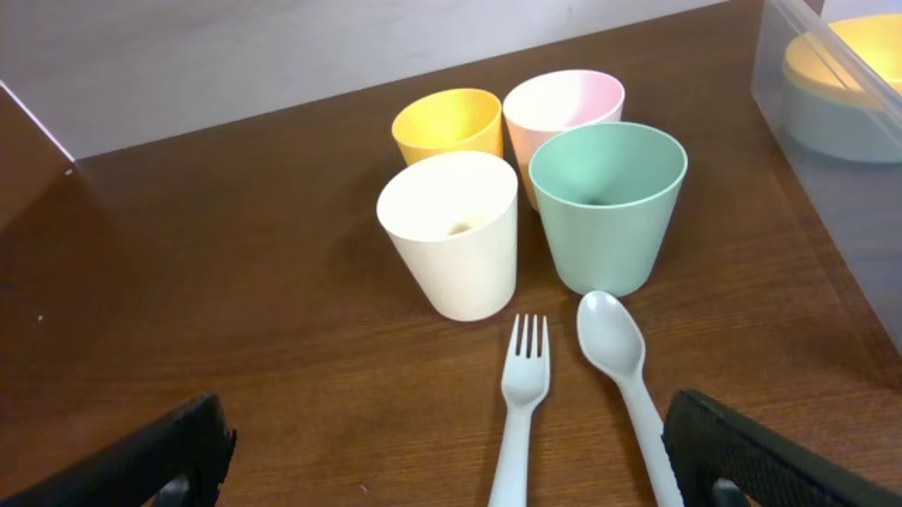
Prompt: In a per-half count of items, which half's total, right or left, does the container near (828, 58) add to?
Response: Right.

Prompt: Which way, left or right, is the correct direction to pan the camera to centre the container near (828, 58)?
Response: Right.

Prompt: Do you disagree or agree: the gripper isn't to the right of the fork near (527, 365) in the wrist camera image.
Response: Agree.

